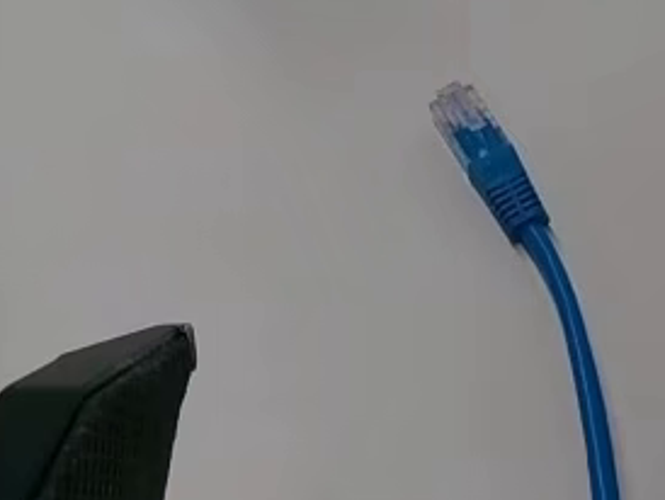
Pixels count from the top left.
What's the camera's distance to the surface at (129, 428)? 0.084 metres
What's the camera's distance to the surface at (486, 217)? 0.208 metres
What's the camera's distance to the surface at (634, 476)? 0.171 metres
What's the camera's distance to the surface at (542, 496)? 0.171 metres
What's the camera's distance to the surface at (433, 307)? 0.197 metres
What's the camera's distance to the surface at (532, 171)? 0.214 metres
